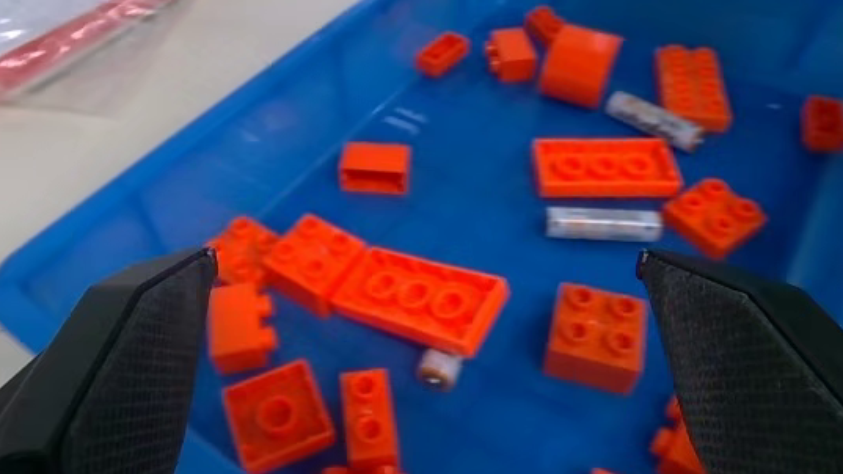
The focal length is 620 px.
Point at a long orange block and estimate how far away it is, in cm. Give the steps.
Location: (443, 306)
Edges: (345, 282), (493, 319)
Span in the image = sqrt((493 - 345)^2 + (319 - 282)^2) = 153 px
True span: about 5.6 cm
Depth = focal length * true span / span in the image = 620 * 5.6 / 153 = 22.7 cm
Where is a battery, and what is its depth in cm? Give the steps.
Location: (625, 107)
Edges: (609, 99), (700, 142)
Span in the image = sqrt((700 - 609)^2 + (142 - 99)^2) = 101 px
True span: about 4.6 cm
Depth = focal length * true span / span in the image = 620 * 4.6 / 101 = 28.2 cm
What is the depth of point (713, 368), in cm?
8.0
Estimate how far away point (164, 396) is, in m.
0.078
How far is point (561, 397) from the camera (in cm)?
21.1
